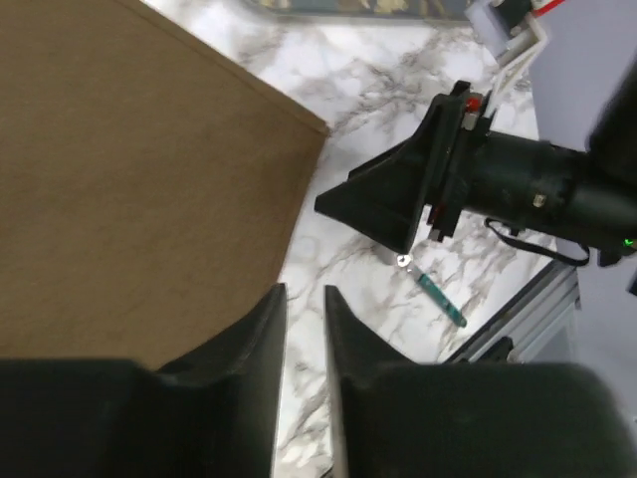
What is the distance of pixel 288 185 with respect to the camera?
0.347 m

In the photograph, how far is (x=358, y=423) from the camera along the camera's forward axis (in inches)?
1.63

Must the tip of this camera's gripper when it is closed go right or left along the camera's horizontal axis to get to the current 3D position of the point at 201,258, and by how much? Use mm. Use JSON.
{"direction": "left", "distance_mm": 88}

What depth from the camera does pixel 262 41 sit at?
0.323 meters

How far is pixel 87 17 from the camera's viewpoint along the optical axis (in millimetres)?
252

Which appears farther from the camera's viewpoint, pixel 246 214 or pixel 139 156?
pixel 246 214

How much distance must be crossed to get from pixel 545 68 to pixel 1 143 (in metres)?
0.628

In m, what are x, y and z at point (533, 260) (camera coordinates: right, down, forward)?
(0.327, 0.026, 0.595)

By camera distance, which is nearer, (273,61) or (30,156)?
(30,156)

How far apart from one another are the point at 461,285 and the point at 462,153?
0.302 metres

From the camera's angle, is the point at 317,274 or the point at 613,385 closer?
the point at 317,274

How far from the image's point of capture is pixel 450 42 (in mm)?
451

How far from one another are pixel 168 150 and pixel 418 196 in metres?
0.183

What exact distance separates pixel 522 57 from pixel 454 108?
5.2 centimetres

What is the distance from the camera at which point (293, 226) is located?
0.353 meters

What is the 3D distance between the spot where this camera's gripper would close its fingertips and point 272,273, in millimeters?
199

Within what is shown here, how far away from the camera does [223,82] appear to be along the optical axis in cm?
30.6

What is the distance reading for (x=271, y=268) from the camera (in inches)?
13.55

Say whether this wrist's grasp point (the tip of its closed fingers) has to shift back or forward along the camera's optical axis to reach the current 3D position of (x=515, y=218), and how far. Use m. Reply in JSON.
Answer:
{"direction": "forward", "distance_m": 0.097}

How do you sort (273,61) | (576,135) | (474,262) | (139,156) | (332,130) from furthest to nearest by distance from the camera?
(576,135) > (474,262) > (332,130) > (273,61) > (139,156)

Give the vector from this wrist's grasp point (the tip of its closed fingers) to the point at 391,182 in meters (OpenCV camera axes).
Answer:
(0.052, -0.058, 0.105)

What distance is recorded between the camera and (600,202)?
22.1cm

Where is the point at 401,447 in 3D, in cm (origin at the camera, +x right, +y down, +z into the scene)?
(0.6, 1.5, 2.9)

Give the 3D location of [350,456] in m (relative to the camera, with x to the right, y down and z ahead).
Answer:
(0.004, 0.028, 0.051)

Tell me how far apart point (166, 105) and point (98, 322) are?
0.534 feet

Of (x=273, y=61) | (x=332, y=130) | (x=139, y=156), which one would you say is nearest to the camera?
(x=139, y=156)

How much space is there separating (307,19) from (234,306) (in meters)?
0.260
